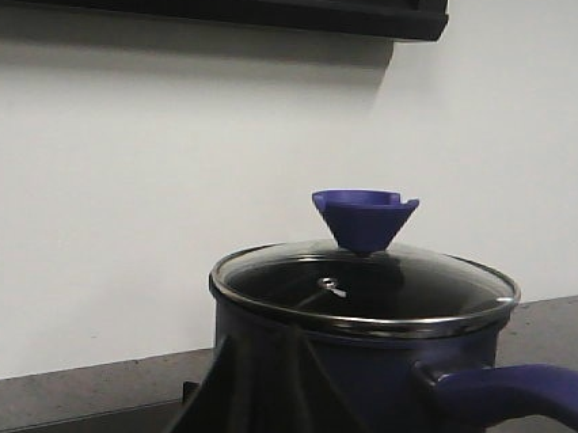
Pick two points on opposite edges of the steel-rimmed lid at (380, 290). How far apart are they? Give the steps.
Physical span ≈ 16.1 cm
Edge pixels: (211, 281), (519, 298)
Span in pixels = √((519 − 211)² + (298 − 281)²) = 308 px
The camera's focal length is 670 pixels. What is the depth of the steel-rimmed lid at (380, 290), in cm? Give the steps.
Distance = focal length × physical span / span in pixels = 670 × 16.1 / 308 = 35.0 cm
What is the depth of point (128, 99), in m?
0.582
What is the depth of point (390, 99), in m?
0.715
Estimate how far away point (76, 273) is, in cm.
58.9
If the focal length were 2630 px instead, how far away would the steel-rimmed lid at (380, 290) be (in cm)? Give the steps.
Distance = focal length × physical span / span in pixels = 2630 × 16.1 / 308 = 137.5 cm
